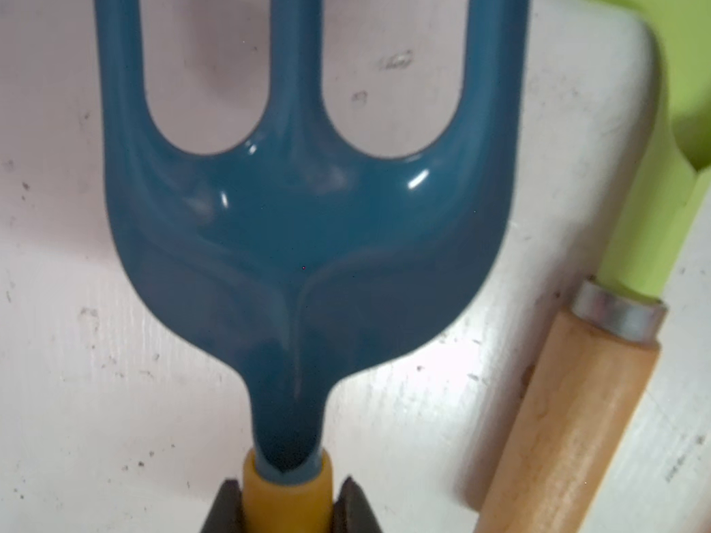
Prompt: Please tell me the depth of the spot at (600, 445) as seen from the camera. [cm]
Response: ~13 centimeters

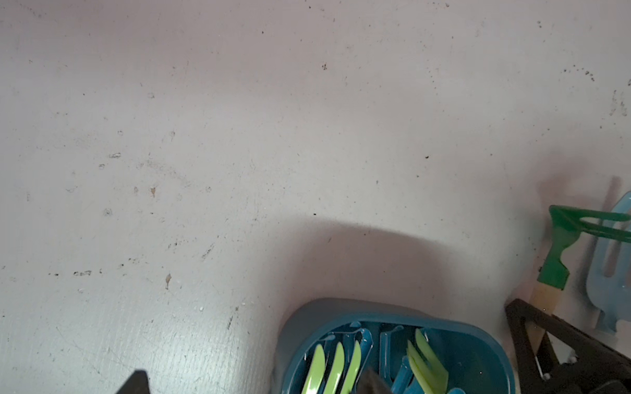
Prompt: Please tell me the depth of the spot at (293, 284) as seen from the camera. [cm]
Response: ~28 centimeters

